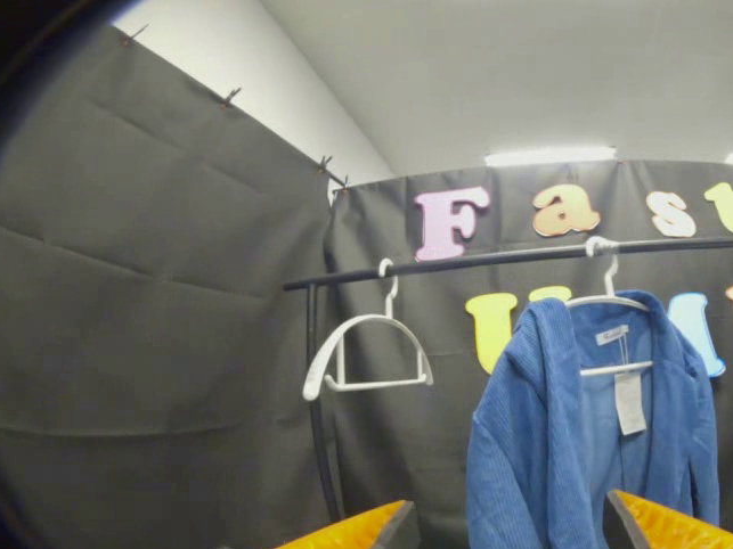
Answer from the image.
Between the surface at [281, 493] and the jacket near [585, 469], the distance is 36.3 inches.
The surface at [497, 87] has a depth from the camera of 84.2 inches.
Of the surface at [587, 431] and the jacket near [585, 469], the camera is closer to the jacket near [585, 469].
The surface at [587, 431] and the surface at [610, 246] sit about 11.1 inches from each other.
